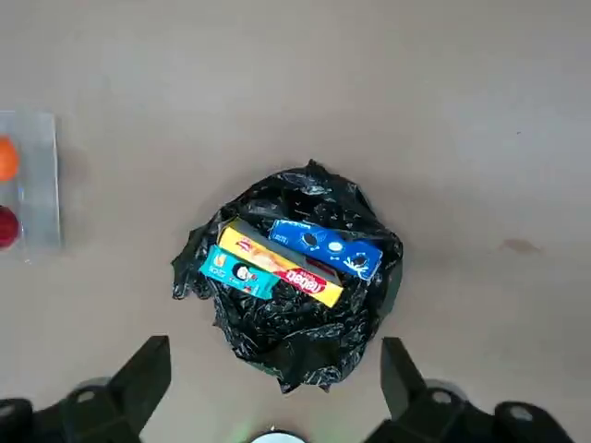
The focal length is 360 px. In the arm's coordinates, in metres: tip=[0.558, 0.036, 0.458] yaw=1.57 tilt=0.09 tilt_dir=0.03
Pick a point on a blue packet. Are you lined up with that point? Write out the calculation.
Blue packet: pixel (357, 257)
Where the gripper would land: (294, 207)
Error right in the image ≈ 0.097 m
Error up in the image ≈ -0.085 m
Image right, in the arm's axes = (cos(yaw), sin(yaw)) = (cos(1.57), sin(1.57)) = (0.001, 1.000)
Image up, in the arm's axes = (-sin(yaw), cos(yaw)) = (-1.000, 0.001)
Move = error right × image right + error up × image up = 0.097 × (0.001, 1.000) + (-0.085) × (-1.000, 0.001) = (0.085, 0.097) m
Goal = tip + move = (0.558, 0.036) + (0.085, 0.097) = (0.643, 0.133) m
Distance to move = √(0.085² + 0.097²) = 0.129 m
Lined up (within 0.02 m)? 0.129 ≥ 0.02, so no
